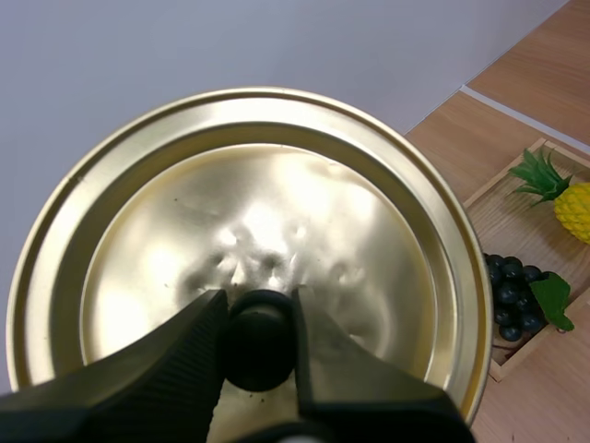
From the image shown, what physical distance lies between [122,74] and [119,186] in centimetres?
15.1

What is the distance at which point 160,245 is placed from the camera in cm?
16.4

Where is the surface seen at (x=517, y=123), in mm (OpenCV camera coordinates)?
(307, -138, 504)

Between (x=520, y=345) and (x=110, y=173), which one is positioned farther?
(x=520, y=345)

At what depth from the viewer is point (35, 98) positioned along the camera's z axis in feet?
0.794

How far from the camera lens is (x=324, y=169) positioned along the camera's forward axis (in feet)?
0.568

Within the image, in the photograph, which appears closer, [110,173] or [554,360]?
[110,173]

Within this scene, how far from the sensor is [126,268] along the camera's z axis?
161mm

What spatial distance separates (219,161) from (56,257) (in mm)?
81

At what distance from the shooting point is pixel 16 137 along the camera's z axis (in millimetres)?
251

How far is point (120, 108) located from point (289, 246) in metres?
0.204

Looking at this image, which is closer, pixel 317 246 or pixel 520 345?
pixel 317 246

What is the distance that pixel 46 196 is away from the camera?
290 mm

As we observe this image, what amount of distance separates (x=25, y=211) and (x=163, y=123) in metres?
0.207

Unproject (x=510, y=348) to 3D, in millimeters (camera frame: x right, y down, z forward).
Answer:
(215, 132, 366)

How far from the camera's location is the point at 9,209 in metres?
0.280

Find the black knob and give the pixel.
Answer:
(259, 346)

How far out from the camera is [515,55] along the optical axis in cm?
56.4
